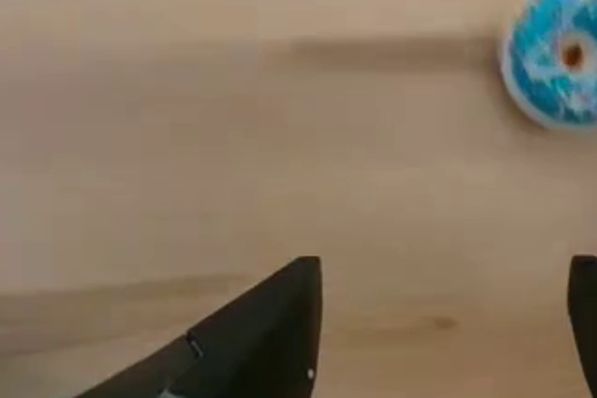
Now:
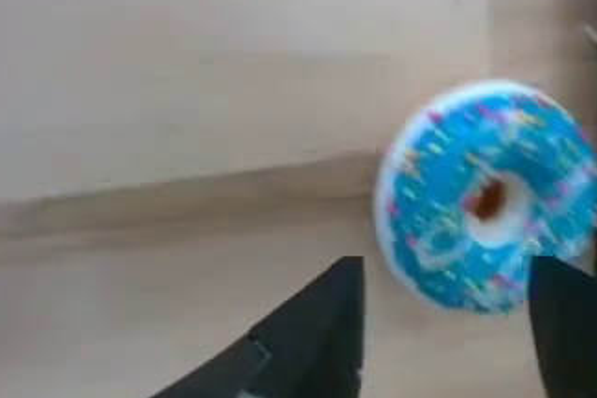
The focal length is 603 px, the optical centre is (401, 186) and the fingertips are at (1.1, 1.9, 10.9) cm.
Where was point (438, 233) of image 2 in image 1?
[539, 55]
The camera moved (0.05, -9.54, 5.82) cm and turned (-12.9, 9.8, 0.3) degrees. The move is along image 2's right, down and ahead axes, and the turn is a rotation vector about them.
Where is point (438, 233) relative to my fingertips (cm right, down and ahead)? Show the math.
Same point in image 1: (539, 55)
Lens distortion: small
Corrected for the turn = (539, 55) rotated by (12.9, -9.8, -0.3) degrees = (439, -93)
Shift in y = -93 - 233 = -326 px
Pixels from centre = -93 - 186 = -279 px
Depth = (focal length × move down - pixels from centre × move ahead) / shift = (603 × (-9.54) - (-279) × 5.82) / (-326) = (-5752.62 - (-1623.78)) / (-326) = -4128.84 / (-326) = 12.7 cm
Right of the camera = (x - centre x) × depth / focal length = (438 - 401) × 12.7 / 603 = 0.8 cm
Down from the camera = (y - centre y) × depth / focal length = (233 - 186) × 12.7 / 603 = 1.0 cm
From the fingertips = (right, down, depth) - fingertips = (0.8, 1.0, 12.7) - (1.1, 1.9, 10.9) = (-0.3, -0.9, 1.8) cm
Between the fingers? no
